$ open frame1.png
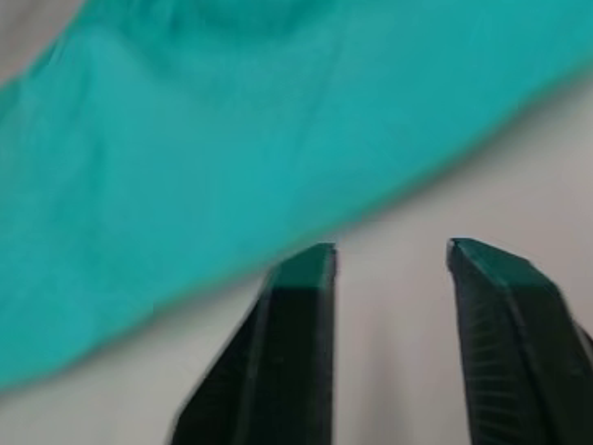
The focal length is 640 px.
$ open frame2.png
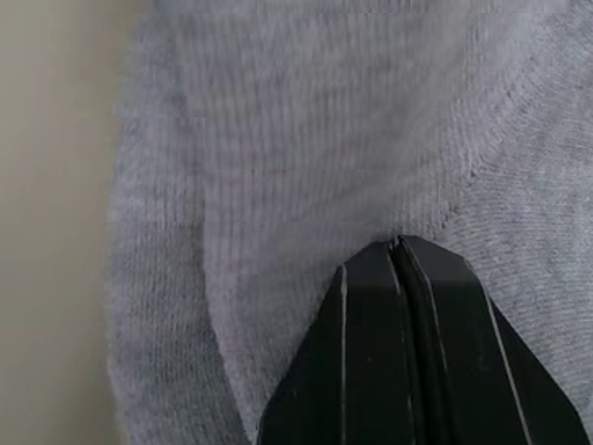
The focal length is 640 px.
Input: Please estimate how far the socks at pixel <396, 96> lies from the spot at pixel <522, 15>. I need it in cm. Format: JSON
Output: {"result_cm": 2.8}
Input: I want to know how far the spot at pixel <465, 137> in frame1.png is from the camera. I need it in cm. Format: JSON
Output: {"result_cm": 15.3}
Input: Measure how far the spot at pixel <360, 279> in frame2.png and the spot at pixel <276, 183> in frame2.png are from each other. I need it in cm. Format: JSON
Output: {"result_cm": 1.7}
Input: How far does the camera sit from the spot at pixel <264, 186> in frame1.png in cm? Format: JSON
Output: {"result_cm": 18.8}
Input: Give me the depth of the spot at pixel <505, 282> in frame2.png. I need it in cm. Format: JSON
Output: {"result_cm": 9.1}
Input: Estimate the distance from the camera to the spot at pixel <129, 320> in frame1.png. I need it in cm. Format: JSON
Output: {"result_cm": 19.4}
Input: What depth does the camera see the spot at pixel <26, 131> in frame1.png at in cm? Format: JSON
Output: {"result_cm": 26.5}
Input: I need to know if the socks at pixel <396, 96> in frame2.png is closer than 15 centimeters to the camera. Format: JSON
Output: {"result": true}
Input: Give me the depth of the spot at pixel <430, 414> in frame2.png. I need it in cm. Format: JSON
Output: {"result_cm": 6.1}
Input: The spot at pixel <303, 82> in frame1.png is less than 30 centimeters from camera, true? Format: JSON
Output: {"result": true}
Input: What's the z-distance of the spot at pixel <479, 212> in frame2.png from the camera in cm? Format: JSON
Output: {"result_cm": 9.5}
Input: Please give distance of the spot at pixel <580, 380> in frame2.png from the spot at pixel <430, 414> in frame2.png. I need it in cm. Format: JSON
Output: {"result_cm": 3.7}
